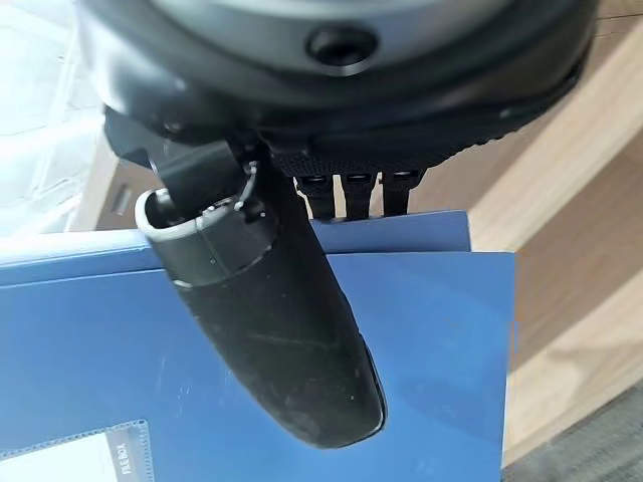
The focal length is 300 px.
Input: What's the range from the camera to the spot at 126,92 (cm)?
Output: roughly 4.9cm
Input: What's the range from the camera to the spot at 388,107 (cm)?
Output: roughly 4.8cm
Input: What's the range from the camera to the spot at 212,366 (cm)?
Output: roughly 11.8cm
